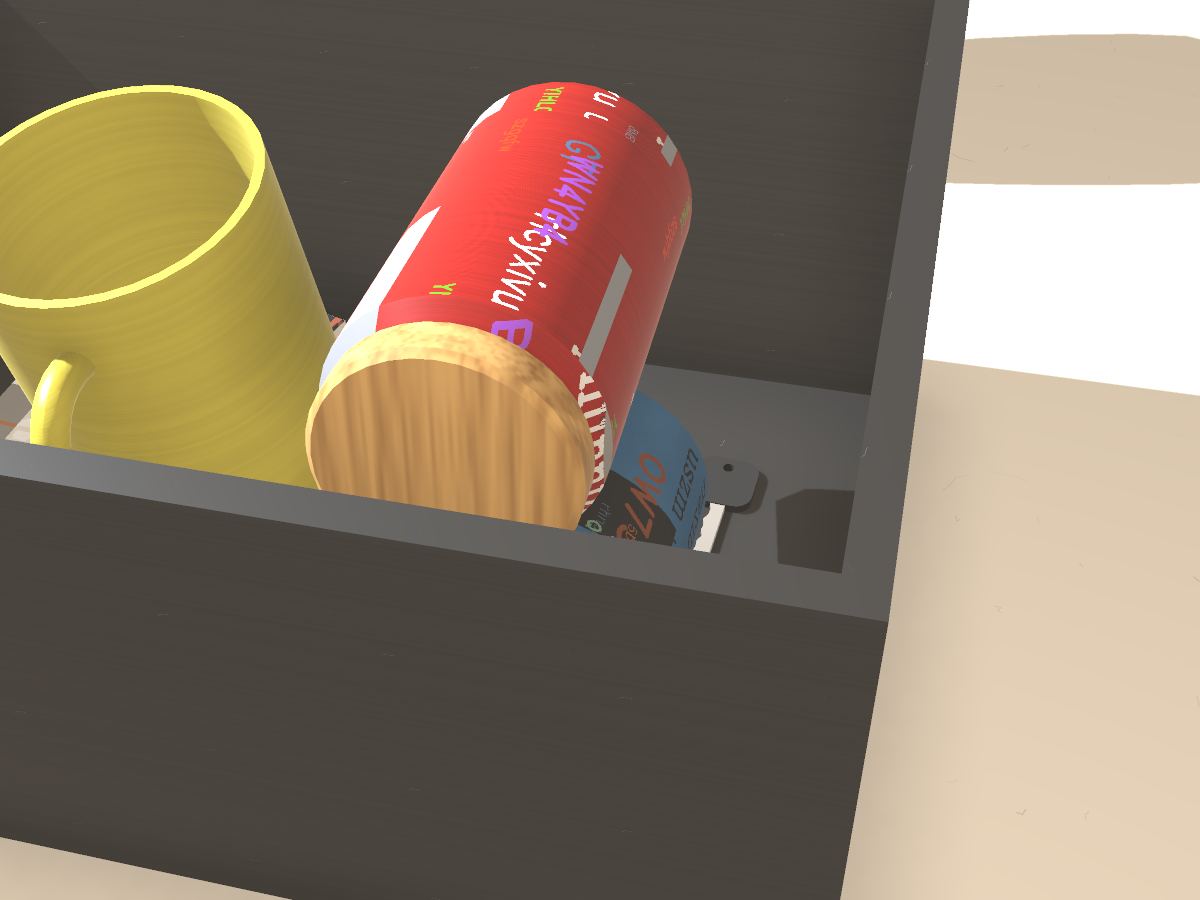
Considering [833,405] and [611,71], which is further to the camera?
[833,405]

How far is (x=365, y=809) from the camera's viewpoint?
39.3cm

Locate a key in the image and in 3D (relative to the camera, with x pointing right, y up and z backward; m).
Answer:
(725, 494), at (0.045, -0.016, -0.544)

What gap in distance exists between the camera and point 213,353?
16.05 inches

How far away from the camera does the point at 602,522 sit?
0.43 metres

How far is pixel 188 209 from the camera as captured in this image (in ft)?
1.54

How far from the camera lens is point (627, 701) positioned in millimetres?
332

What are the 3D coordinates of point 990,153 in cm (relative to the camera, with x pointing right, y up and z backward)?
(18.3, 13.9, -70.5)

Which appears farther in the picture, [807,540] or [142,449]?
[807,540]

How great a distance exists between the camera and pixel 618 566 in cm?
30.5

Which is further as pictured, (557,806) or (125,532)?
(557,806)

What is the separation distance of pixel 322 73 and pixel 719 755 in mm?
313

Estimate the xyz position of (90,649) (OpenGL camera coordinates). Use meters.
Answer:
(-0.125, -0.049, -0.370)

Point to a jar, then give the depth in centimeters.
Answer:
[510,316], 35.6 centimeters

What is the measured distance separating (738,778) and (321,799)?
0.12 meters

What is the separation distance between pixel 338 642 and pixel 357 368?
6.3 centimetres

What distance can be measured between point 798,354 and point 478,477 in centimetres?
24.5

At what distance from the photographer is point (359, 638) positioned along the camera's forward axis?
0.34m

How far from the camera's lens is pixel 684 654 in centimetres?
31.5
